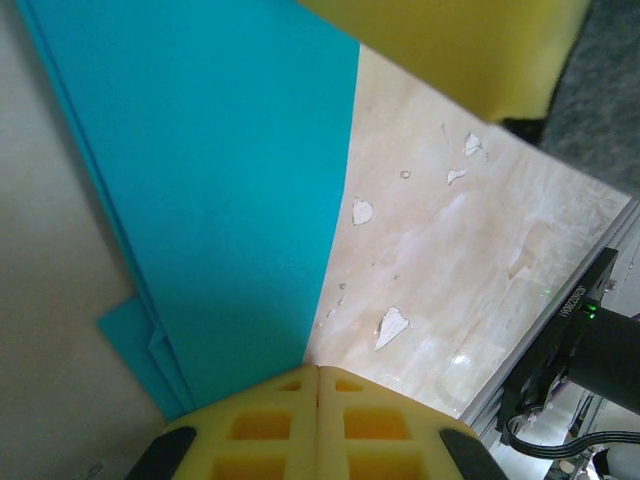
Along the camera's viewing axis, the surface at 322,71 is 6 centimeters out.
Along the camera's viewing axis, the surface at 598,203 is 26 centimeters out.
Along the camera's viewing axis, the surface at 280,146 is 6 centimeters out.
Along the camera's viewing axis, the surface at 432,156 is 10 centimeters out.
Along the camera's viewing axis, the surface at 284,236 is 7 centimeters out.
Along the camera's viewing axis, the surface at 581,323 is 28 centimeters out.
